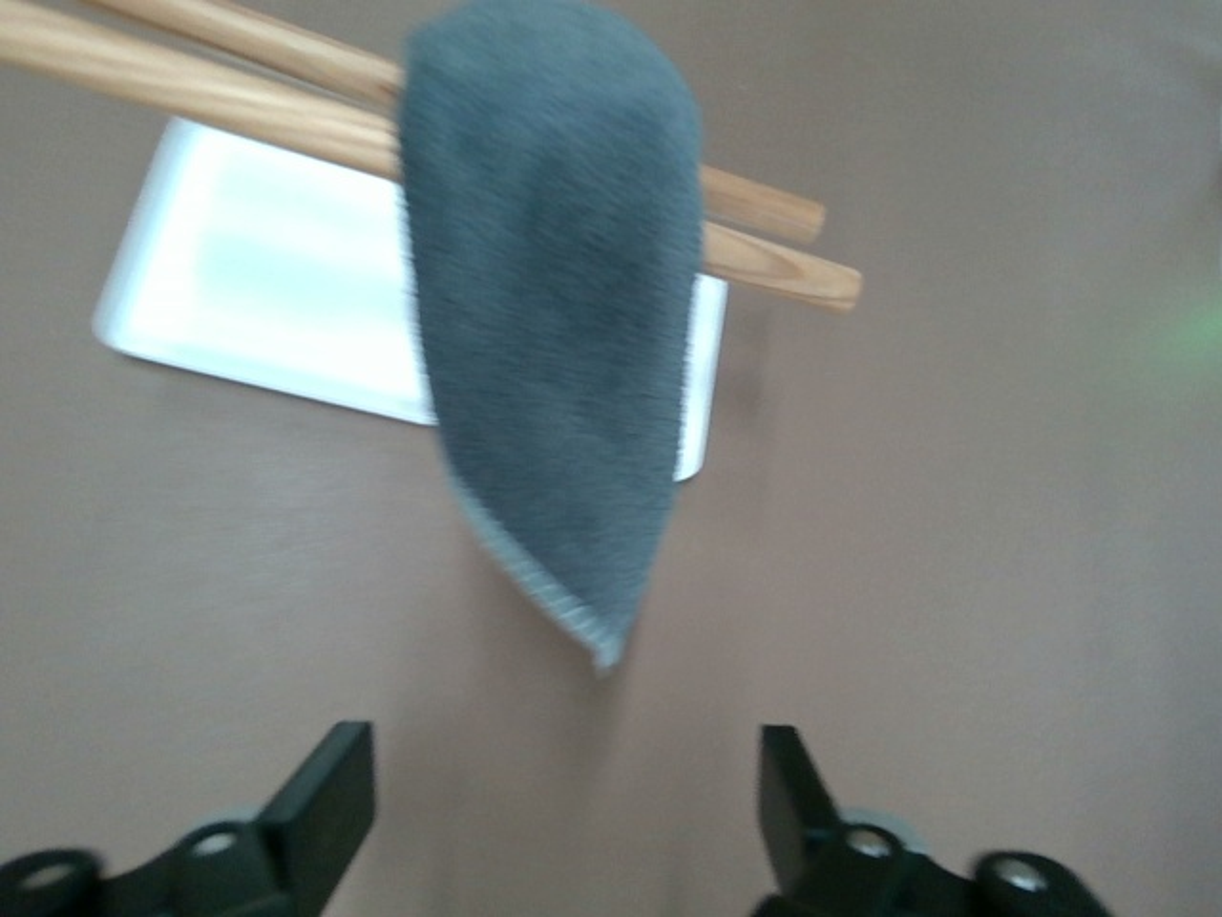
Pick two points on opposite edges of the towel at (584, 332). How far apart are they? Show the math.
Physical size ≈ 6.3 cm
Edge pixels: (420, 337), (685, 330)
Size in pixels = √((685 - 420)² + (337 - 330)²) = 265 px
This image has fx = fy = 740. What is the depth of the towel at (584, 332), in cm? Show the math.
Distance from the camera = focal length × physical size / size in pixels = 740 × 6.3 / 265 = 17.6 cm
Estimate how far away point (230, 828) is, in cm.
11.0
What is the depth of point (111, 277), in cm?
28.1
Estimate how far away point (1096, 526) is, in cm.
38.0
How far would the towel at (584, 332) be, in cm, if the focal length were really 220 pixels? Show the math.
Distance from the camera = focal length × physical size / size in pixels = 220 × 6.3 / 265 = 5.2 cm
